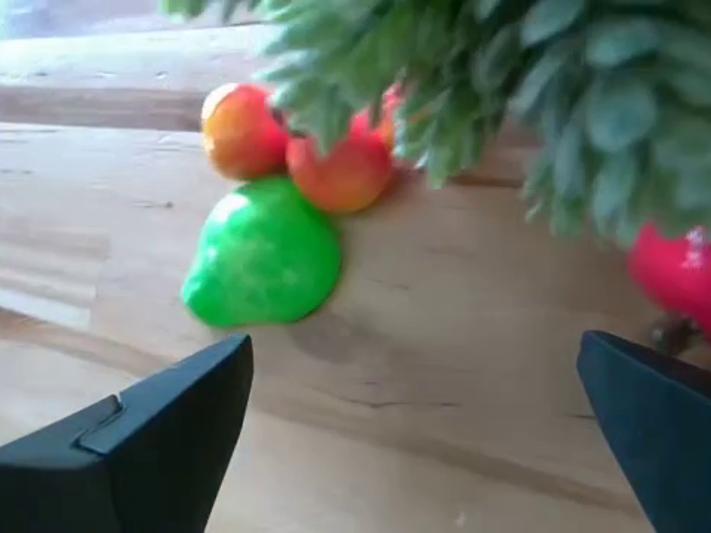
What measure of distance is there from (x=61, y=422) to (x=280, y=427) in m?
0.10

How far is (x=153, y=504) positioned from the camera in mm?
68

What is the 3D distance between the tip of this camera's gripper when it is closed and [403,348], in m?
0.04

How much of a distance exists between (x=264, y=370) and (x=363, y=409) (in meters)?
0.04

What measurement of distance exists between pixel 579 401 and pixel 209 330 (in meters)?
0.12

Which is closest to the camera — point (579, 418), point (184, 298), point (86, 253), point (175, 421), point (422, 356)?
point (175, 421)

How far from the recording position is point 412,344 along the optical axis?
14.5 centimetres

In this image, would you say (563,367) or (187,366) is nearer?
(187,366)

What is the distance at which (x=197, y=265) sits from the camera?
0.16 meters

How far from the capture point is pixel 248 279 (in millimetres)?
149

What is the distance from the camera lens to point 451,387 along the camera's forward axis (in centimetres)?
13.8

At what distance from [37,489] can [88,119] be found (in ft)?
0.71

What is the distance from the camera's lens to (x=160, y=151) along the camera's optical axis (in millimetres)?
201

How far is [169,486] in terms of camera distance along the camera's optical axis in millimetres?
72

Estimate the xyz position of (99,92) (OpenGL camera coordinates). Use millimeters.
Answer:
(-116, 79, -223)

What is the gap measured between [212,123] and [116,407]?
10.7 cm

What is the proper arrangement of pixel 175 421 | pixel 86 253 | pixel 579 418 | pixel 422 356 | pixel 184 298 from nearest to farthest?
1. pixel 175 421
2. pixel 579 418
3. pixel 422 356
4. pixel 184 298
5. pixel 86 253

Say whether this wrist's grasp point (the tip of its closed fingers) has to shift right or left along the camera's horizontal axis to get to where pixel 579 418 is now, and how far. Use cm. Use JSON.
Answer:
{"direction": "right", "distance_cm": 4.3}

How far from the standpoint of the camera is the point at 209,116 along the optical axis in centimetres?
15.4

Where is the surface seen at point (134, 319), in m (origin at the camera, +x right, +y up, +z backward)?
(-0.087, -0.021, -0.194)

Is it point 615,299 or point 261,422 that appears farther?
point 261,422

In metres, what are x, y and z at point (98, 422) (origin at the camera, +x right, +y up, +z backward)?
(-0.034, -0.021, -0.065)

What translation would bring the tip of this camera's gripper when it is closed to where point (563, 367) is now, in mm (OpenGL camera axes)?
(40, -9, -17)

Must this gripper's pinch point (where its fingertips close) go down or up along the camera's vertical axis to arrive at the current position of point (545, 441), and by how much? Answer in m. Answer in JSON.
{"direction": "down", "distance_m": 0.029}

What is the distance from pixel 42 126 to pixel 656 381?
0.890ft

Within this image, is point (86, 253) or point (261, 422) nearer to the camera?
point (261, 422)

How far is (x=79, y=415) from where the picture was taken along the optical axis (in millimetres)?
68
